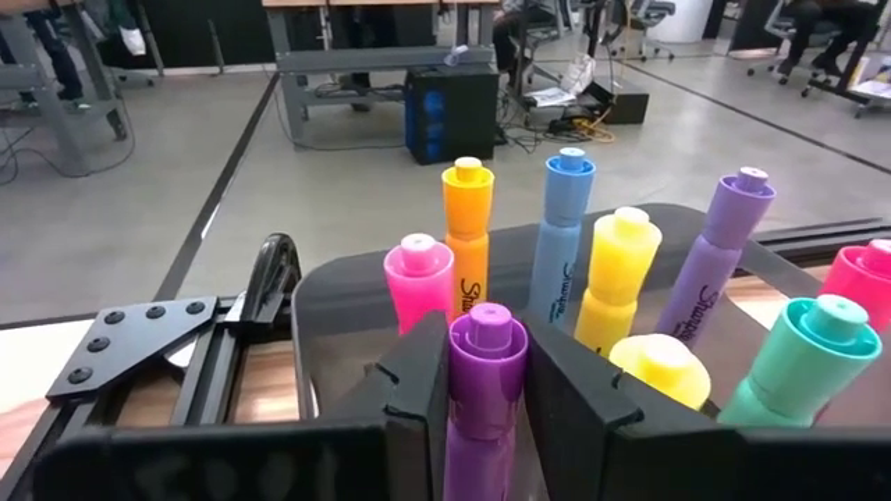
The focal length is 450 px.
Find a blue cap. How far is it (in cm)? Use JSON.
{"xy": [571, 167], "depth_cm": 16.9}
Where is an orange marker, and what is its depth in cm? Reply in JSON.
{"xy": [468, 180], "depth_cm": 16.0}
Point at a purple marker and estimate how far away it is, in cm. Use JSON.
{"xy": [744, 194], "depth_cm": 15.6}
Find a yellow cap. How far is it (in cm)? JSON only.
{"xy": [655, 356], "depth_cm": 8.6}
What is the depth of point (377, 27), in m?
2.601
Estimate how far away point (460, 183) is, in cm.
16.0
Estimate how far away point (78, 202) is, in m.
2.179
